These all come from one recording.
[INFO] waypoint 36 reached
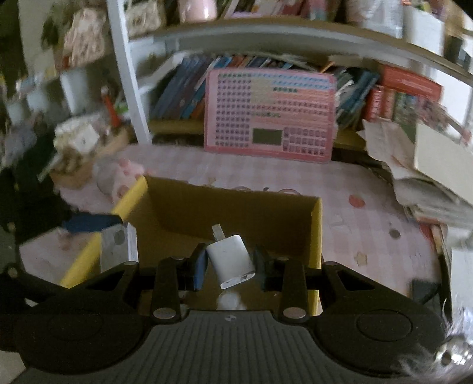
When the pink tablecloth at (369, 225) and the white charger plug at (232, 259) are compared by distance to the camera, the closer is the white charger plug.
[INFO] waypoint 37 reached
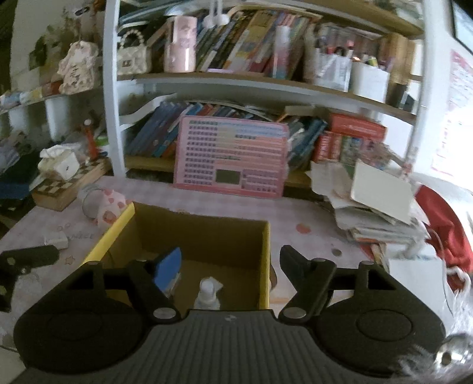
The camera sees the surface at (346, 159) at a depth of 24.9 inches.
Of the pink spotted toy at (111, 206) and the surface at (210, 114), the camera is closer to the pink spotted toy at (111, 206).
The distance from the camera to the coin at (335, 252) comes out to 17.5 inches.
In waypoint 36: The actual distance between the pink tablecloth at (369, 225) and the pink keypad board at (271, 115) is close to 12.8 inches.
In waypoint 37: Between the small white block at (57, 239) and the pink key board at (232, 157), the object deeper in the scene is the pink key board.
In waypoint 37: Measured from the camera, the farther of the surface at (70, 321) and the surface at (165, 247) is the surface at (165, 247).
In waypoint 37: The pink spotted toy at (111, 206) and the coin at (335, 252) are 20.1 inches apart.
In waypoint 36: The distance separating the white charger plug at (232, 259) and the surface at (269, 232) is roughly 6.7 inches.
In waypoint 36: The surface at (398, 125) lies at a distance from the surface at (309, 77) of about 10.0 inches.
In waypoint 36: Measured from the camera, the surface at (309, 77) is 17.2 inches away.
